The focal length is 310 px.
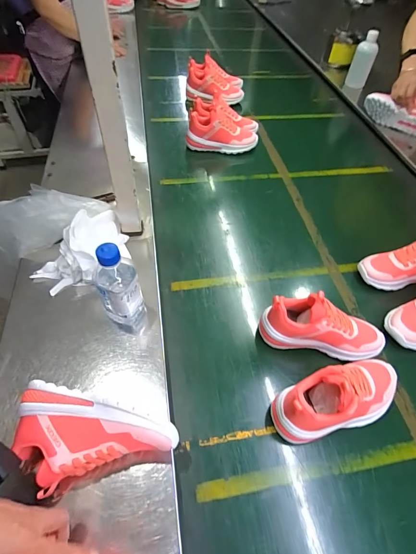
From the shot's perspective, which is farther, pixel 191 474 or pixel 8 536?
pixel 191 474

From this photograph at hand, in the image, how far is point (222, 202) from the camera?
0.805 metres

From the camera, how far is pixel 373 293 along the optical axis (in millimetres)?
665

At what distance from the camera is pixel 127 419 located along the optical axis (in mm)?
376

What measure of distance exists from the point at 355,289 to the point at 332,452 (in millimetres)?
346

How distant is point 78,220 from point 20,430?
14.41 inches

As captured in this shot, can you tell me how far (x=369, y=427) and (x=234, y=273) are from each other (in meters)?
0.356

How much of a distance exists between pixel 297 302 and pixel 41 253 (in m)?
0.517

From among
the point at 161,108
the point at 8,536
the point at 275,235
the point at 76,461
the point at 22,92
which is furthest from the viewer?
the point at 22,92

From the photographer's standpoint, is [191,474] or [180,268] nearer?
[191,474]

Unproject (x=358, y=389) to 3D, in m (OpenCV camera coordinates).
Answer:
(0.210, 0.158, 0.435)

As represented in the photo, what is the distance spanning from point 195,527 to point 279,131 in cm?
149.7

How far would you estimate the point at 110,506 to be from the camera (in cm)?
39.0

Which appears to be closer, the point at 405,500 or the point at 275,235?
the point at 405,500

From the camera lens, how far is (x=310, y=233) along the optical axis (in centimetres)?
74.9

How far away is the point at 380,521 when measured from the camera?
41.6 cm

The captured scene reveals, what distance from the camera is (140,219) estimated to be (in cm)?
65.0

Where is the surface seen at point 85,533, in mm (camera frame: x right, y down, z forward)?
(-146, 305, 371)

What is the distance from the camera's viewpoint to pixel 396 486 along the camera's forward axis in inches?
17.36

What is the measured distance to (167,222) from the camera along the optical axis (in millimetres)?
745

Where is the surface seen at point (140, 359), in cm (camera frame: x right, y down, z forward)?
(-11.0, 13.6, 51.3)

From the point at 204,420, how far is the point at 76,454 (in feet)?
0.618

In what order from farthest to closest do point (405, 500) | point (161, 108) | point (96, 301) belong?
point (161, 108)
point (96, 301)
point (405, 500)
